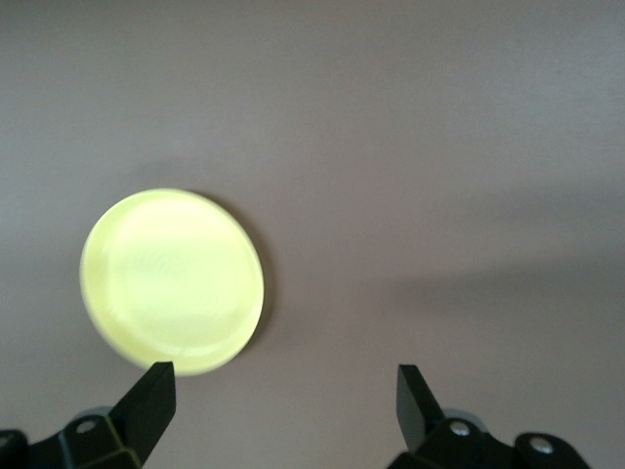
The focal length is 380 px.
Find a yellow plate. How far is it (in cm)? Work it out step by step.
Location: (172, 273)
Edges: (81, 261), (262, 299)
Size in the image = √((262 - 81)² + (299 - 261)²) = 185 px
Actual size ≈ 18.4 cm
Distance = focal length · actual size / size in the image = 380 · 18.4 / 185 = 37.8 cm
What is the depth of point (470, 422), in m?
0.11
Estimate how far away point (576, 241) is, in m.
0.33
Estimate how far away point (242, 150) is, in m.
0.35
